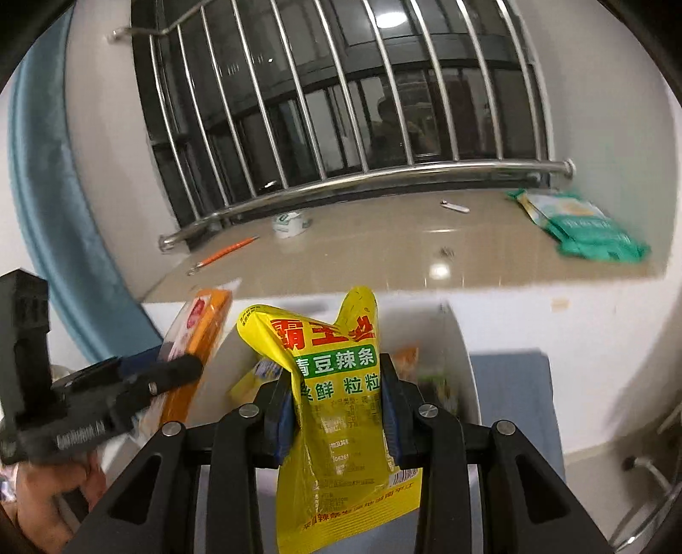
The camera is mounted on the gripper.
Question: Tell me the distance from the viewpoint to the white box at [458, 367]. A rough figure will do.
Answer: 236 millimeters

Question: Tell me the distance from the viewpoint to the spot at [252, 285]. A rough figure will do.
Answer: 458 millimeters

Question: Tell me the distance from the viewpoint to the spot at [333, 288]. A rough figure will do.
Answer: 380 millimeters

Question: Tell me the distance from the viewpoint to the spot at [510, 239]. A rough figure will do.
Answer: 379 millimeters

